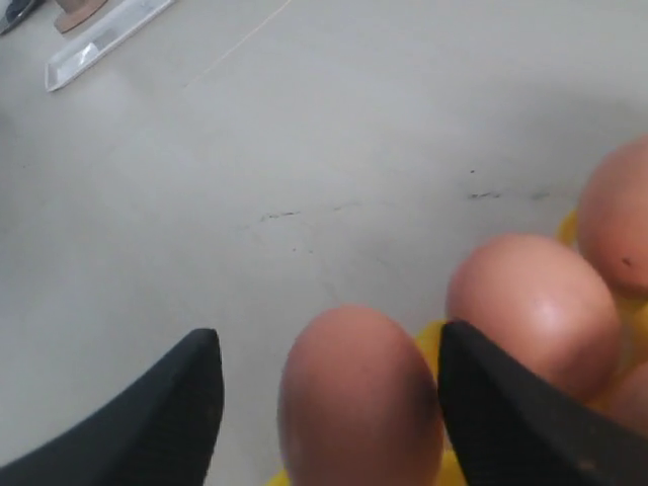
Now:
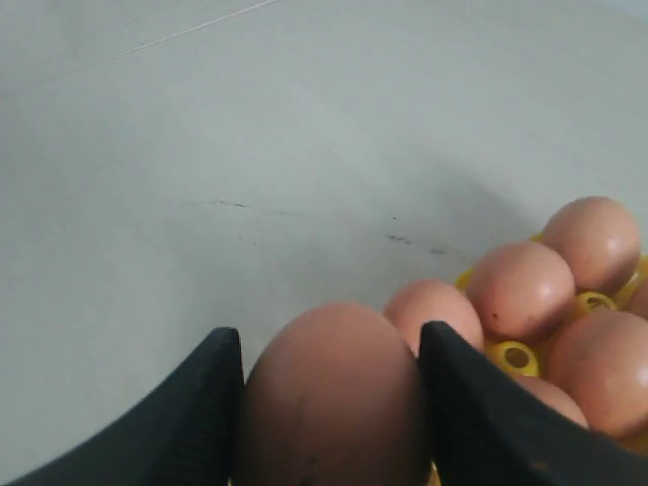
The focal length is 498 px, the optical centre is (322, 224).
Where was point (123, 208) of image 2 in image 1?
[178, 252]
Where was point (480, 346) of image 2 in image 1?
[611, 320]
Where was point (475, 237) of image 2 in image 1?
[589, 161]
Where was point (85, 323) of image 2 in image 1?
hidden
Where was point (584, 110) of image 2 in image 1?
out of view
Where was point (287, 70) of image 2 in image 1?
[320, 52]
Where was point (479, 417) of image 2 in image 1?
on the gripper
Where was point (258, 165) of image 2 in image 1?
[304, 163]
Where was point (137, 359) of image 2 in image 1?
hidden
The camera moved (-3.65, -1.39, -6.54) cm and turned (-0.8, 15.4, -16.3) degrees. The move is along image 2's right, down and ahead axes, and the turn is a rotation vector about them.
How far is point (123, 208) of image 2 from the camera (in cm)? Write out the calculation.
Match in image 1: (178, 252)
Lens distortion: small
Without the rotation = (178, 252) rotated by (0.8, -15.4, 16.3) degrees = (17, 181)
Shift in x = 17 - 123 = -106 px
Pixels from centre = 17 - 322 = -305 px
Depth = (focal length × move right - pixels from centre × move ahead) / shift = (498 × (-3.65) - (-305) × (-6.54)) / (-106) = (-1817.7 - 1994.7) / (-106) = -3812.4 / (-106) = 36.0 cm
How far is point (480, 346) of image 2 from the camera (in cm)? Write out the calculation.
Match in image 1: (611, 320)
Lens distortion: small
Without the rotation = (611, 320) rotated by (0.8, -15.4, 16.3) degrees = (422, 355)
Shift in x = 422 - 480 = -58 px
Pixels from centre = 422 - 322 = 100 px
Depth = (focal length × move right - pixels from centre × move ahead) / shift = (498 × (-3.65) - 100 × (-6.54)) / (-58) = (-1817.7 - (-654)) / (-58) = -1163.7 / (-58) = 20.1 cm
